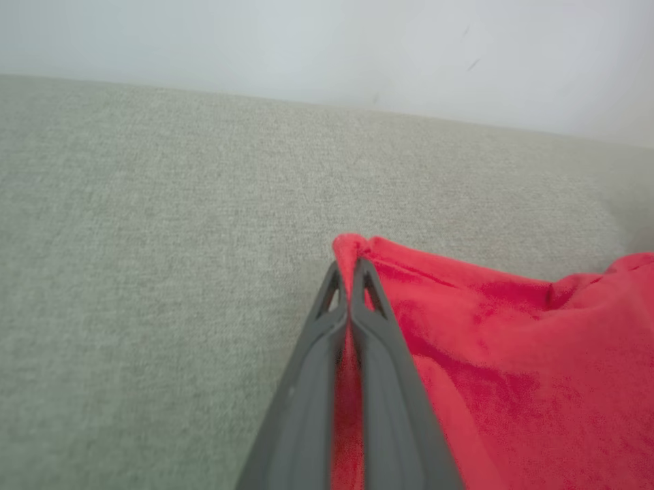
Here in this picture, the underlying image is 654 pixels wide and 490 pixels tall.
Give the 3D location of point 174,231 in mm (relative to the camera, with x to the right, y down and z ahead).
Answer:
(-67, -6, 149)

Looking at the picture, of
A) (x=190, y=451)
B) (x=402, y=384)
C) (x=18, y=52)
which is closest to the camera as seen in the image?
(x=402, y=384)

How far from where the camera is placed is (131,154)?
17.5 cm

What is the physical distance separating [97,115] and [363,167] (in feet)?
0.521

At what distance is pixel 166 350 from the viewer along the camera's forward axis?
11.9cm

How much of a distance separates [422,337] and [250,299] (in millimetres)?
68

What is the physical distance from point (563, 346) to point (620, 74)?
527mm

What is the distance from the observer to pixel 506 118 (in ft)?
1.537

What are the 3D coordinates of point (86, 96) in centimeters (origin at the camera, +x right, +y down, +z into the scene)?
(-14.9, -9.2, 20.5)

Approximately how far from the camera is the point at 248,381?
117 millimetres

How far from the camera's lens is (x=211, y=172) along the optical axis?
0.582 ft

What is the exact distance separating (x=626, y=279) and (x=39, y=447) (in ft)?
0.790

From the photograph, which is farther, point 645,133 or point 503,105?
point 645,133

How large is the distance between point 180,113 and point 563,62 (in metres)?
0.478

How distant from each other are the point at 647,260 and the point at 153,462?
0.251 meters

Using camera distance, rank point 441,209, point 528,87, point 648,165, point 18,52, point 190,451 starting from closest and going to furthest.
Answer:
point 190,451, point 441,209, point 18,52, point 648,165, point 528,87

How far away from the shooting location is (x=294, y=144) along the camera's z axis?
0.209 meters

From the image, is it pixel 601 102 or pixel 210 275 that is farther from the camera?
pixel 601 102

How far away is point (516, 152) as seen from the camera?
0.903 feet

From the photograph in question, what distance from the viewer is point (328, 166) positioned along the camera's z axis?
0.656ft

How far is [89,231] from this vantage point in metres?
0.141

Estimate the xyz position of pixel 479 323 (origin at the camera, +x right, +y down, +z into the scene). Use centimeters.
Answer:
(6.1, 3.2, 13.3)

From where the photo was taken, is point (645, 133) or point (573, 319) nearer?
point (573, 319)
